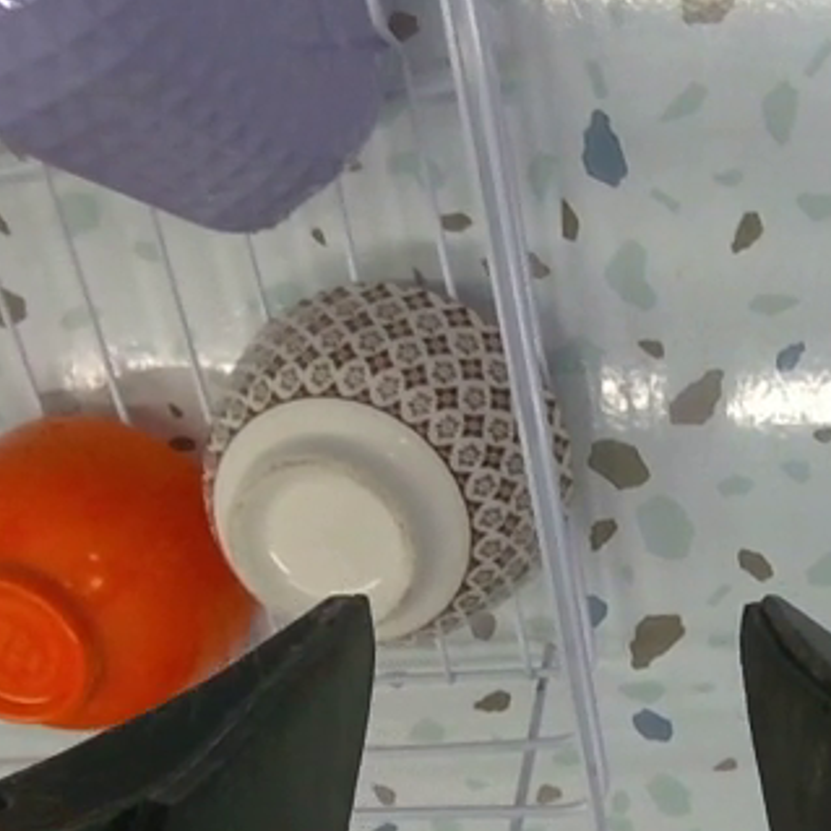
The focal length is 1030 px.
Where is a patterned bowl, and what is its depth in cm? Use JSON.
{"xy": [329, 501], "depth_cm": 27.0}
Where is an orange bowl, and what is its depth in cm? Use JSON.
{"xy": [82, 597], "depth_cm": 30.3}
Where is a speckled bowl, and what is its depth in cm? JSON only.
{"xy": [399, 350], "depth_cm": 28.1}
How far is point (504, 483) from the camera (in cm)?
28.5
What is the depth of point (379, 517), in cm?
26.8
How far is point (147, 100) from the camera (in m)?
0.196
